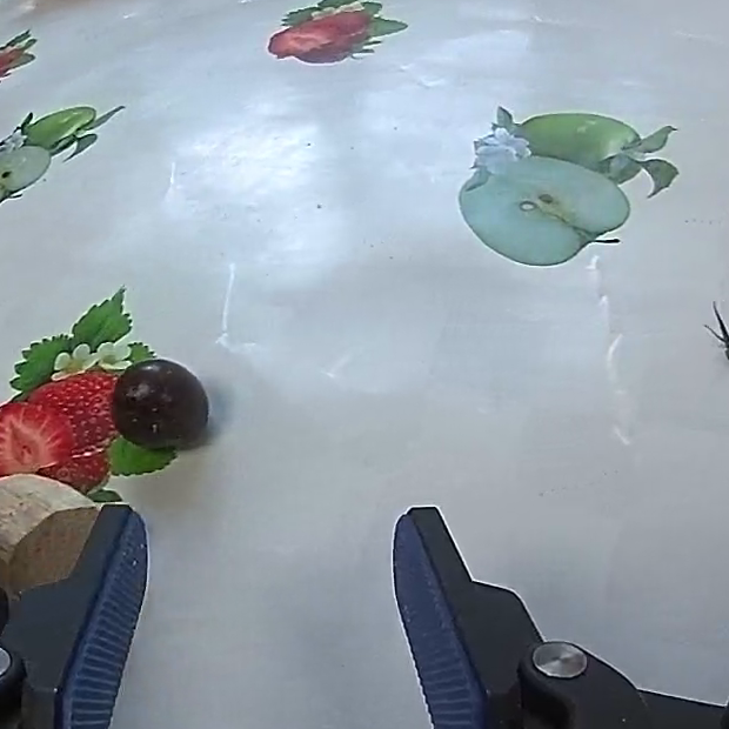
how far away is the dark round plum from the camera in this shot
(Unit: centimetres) 20.1
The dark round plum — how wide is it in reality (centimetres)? 2.8
